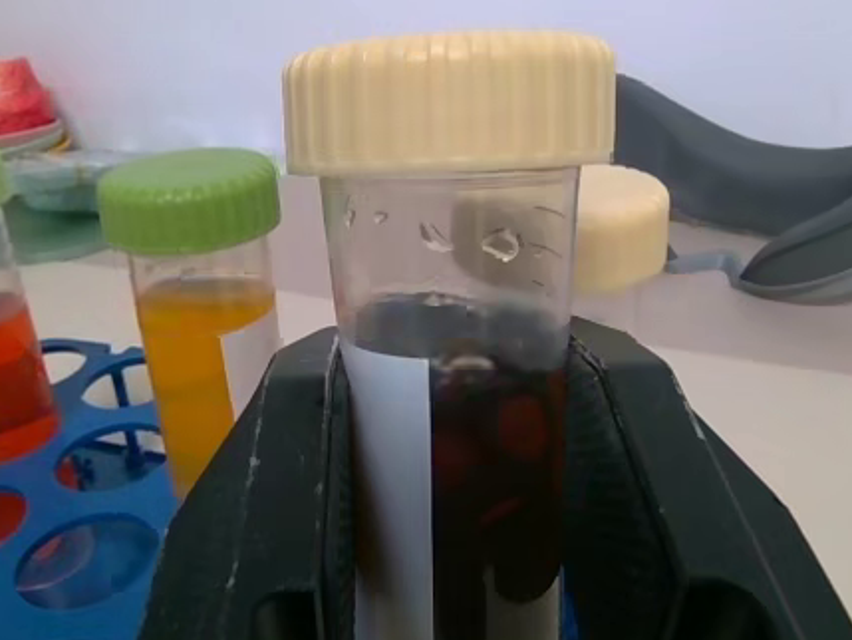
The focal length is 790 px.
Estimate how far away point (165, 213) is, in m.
0.142
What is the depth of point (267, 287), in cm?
16.5
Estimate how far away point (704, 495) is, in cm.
6.2
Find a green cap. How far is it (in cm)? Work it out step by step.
Location: (205, 197)
Edges: (101, 213), (276, 191)
Span in pixels = √((276 − 101)² + (213 − 191)²) = 176 px
Actual span ≈ 3.3 cm
Distance = focal length × actual span / span in pixels = 790 × 3.3 / 176 = 14.8 cm
